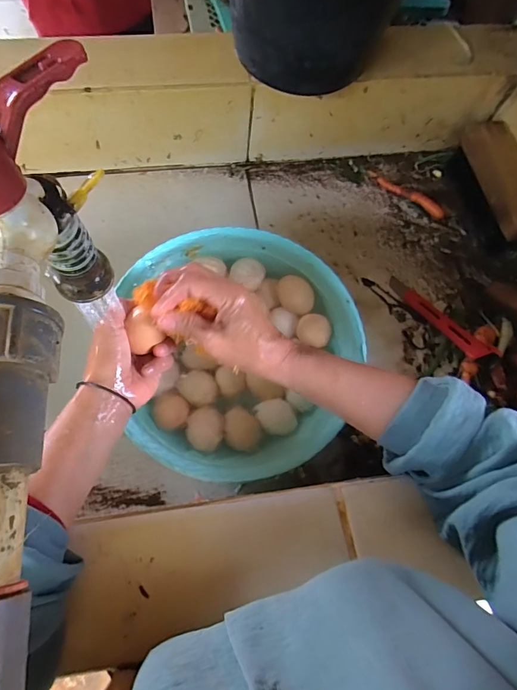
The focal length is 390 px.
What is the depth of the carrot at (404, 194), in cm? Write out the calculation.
Edges: (367, 171), (445, 216)
Real span ≈ 14.5 cm
Span in pixels = sqrt((445 - 367)^2 + (216 - 171)^2) = 90 px
Distance from the camera = focal length * real span / span in pixels = 390 * 14.5 / 90 = 62.8 cm
